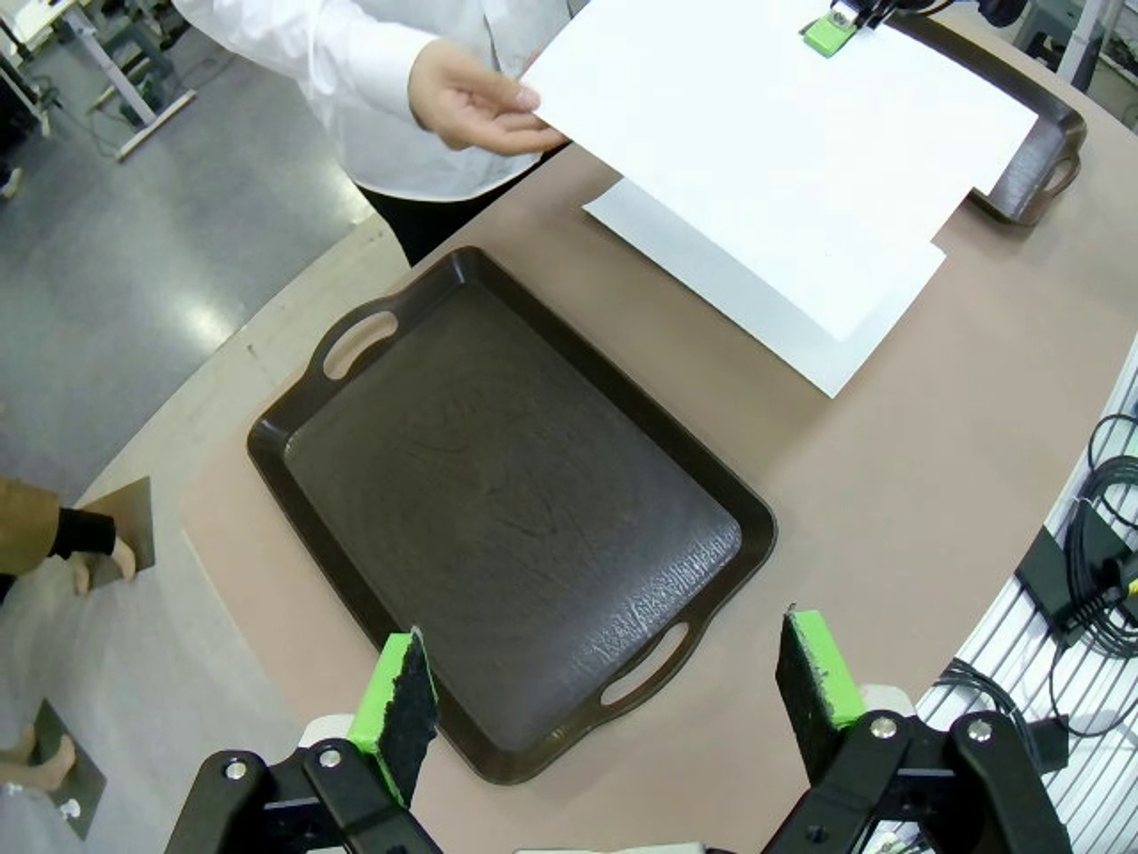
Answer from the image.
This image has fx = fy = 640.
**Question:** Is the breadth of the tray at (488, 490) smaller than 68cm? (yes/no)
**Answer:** Yes.

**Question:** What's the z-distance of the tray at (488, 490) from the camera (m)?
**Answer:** 0.520m.

